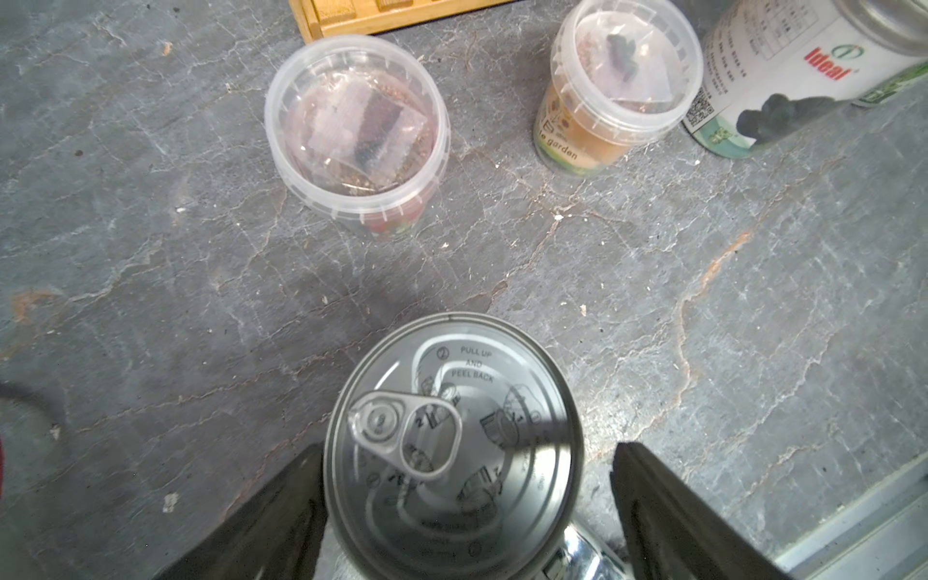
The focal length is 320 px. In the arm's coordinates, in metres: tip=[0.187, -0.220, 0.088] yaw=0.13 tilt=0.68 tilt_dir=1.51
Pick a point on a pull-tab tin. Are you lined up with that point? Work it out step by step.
Pull-tab tin: at (451, 441)
Going straight down, the gripper lands at: (469, 464)
Error right in the picture ≈ -0.006 m
Error up in the picture ≈ 0.008 m
Picture right, in the arm's axes = (cos(yaw), sin(yaw)) = (cos(0.13), sin(0.13)) = (0.992, 0.130)
Picture up, in the arm's axes = (-sin(yaw), cos(yaw)) = (-0.130, 0.992)
Move = error right * picture right + error up * picture up = -0.006 * (0.992, 0.130) + 0.008 * (-0.130, 0.992) = (-0.007, 0.007) m
New position = tip + move = (0.187, -0.220) + (-0.007, 0.007) = (0.180, -0.213) m
Length of the move = sqrt((-0.007)^2 + 0.007^2) = 0.010 m
Lined up (within 0.02 m)? 0.010 < 0.02, so yes
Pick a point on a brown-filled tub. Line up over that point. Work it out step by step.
Brown-filled tub: at (618, 85)
Going straight down, the gripper lands at: (469, 464)
Error right in the picture ≈ 0.071 m
Error up in the picture ≈ 0.142 m
Picture right, in the arm's axes = (cos(yaw), sin(yaw)) = (cos(0.13), sin(0.13)) = (0.992, 0.130)
Picture up, in the arm's axes = (-sin(yaw), cos(yaw)) = (-0.130, 0.992)
Move = error right * picture right + error up * picture up = 0.071 * (0.992, 0.130) + 0.142 * (-0.130, 0.992) = (0.052, 0.150) m
New position = tip + move = (0.187, -0.220) + (0.052, 0.150) = (0.239, -0.070) m
Length of the move = sqrt(0.052^2 + 0.150^2) = 0.159 m
Already lined up (within 0.02 m)? 0.159 >= 0.02, so no
